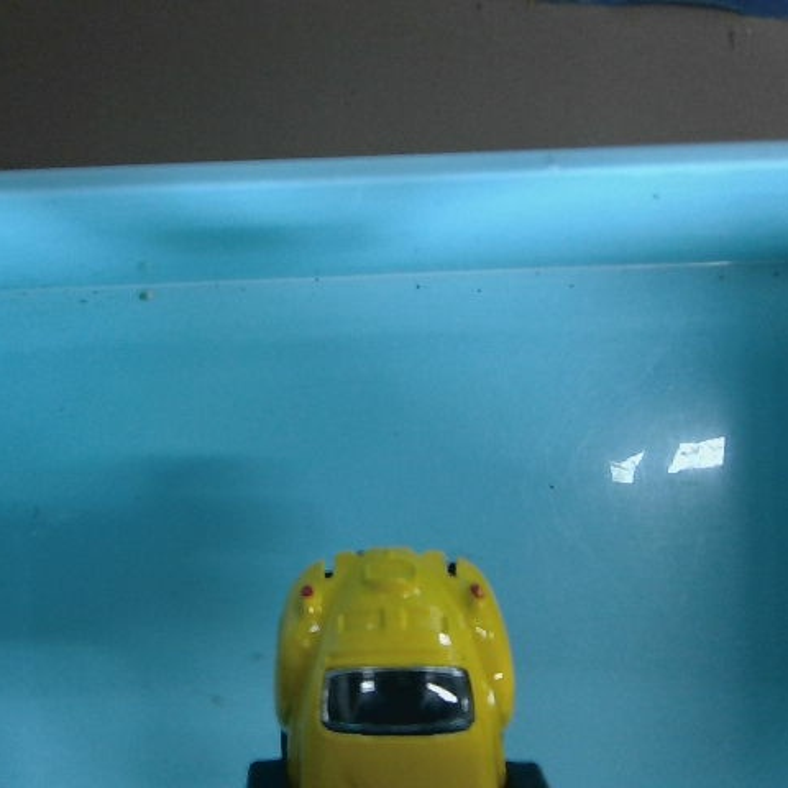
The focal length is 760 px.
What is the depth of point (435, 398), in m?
0.230
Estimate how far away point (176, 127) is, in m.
0.227
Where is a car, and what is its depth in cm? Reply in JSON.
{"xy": [396, 668], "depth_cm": 12.5}
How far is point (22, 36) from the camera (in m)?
0.225
